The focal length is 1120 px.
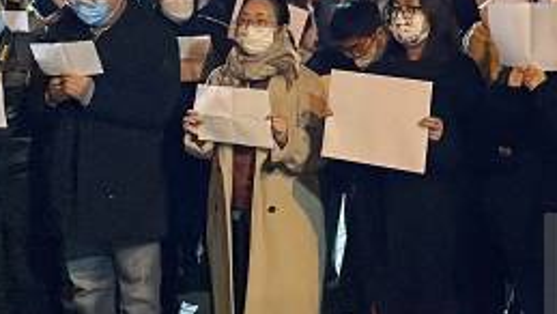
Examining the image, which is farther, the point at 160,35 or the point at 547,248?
the point at 160,35

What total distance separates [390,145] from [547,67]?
0.78 m

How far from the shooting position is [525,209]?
4566 mm

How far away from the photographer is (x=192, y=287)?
689 cm

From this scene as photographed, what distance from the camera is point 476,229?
5020mm

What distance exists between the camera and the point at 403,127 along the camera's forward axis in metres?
4.58

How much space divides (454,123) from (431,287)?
73 centimetres

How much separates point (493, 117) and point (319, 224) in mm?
1051

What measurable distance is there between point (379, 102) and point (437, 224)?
2.04ft

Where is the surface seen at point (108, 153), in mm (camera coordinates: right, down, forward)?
(-771, -15, 5283)

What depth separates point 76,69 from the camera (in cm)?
512

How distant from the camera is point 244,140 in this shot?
486 centimetres

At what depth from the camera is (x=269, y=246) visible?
5081 millimetres

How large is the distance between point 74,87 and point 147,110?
1.14 ft

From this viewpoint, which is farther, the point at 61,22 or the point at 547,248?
the point at 61,22

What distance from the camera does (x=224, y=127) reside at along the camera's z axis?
4.88 m

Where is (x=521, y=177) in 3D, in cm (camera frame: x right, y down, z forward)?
(101, 9, 458)

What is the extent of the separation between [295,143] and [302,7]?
6.37 ft

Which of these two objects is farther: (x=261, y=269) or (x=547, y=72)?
(x=261, y=269)

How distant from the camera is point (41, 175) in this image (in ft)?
18.9

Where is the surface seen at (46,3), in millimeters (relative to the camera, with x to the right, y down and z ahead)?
(-1798, -1204, 9069)
